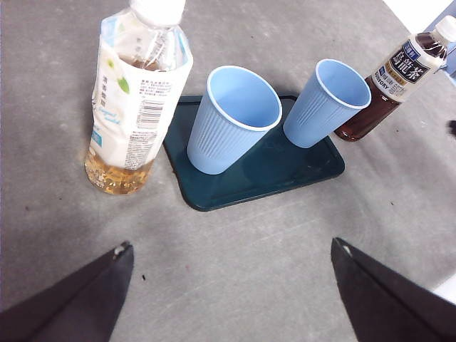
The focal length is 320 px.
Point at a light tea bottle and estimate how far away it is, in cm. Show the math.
Location: (139, 100)
Edges: (93, 90), (178, 100)
Apparent size = sqrt((178 - 93)^2 + (100 - 90)^2) = 86 px
Actual size: about 6.2 cm
Depth = focal length * actual size / apparent size = 320 * 6.2 / 86 = 23.1 cm
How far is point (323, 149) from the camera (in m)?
0.503
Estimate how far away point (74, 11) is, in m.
0.447
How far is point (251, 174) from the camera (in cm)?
41.8
